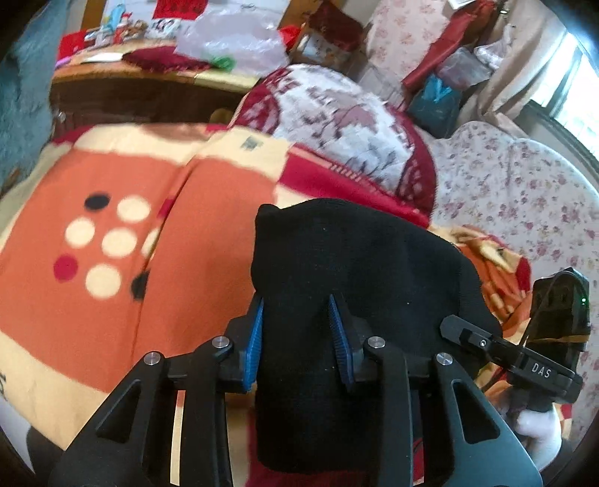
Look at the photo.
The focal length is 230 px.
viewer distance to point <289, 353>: 9.2 centimeters.
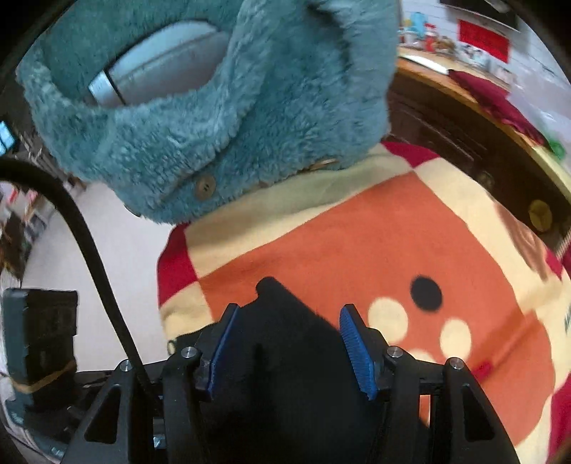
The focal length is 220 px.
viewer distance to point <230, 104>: 14.3 centimeters.
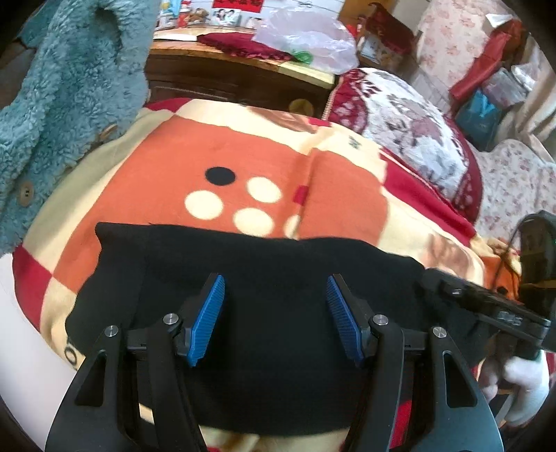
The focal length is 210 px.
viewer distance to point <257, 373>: 10.0 centimeters.
